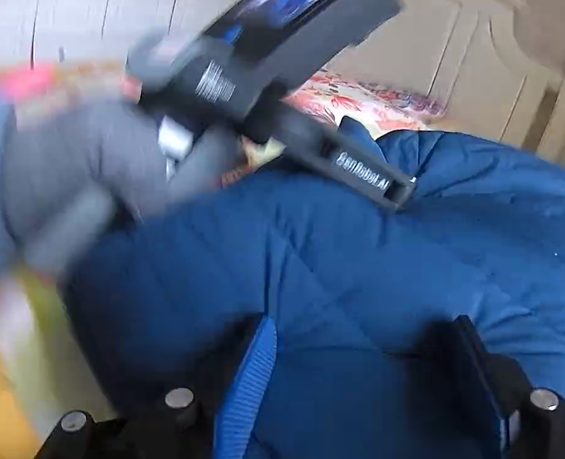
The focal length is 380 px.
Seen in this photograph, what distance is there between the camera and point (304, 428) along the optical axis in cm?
9.5

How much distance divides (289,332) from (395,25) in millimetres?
1458

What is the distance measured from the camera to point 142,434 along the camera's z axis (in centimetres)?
6.8

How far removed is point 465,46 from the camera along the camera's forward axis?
3.533 ft

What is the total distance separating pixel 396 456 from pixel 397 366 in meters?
0.029

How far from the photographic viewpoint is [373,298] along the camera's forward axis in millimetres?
121

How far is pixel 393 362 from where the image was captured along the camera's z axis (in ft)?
0.349

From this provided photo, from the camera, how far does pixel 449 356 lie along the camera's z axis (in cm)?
10.1

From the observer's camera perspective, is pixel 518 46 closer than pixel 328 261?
No

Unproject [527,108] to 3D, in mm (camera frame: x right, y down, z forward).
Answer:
(751, -393, 972)

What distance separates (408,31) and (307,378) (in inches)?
56.54

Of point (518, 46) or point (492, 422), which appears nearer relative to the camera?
point (492, 422)

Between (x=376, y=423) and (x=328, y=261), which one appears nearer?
(x=376, y=423)

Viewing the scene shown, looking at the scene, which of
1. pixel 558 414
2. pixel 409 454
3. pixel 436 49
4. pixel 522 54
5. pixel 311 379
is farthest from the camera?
pixel 436 49

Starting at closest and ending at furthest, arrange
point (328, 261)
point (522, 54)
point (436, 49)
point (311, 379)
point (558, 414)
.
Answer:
point (558, 414)
point (311, 379)
point (328, 261)
point (522, 54)
point (436, 49)

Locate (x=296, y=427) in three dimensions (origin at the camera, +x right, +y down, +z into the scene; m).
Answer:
(0.002, 0.054, 0.096)

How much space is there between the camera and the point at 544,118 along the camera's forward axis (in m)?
0.938

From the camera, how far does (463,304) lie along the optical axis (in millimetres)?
116

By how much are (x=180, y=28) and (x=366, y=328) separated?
2.268 meters

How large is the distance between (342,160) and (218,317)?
8.0 cm

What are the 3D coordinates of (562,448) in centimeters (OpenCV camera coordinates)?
(5.1, 4.3, 4.9)

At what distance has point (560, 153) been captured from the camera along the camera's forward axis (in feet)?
3.096

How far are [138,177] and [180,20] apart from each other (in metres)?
2.196
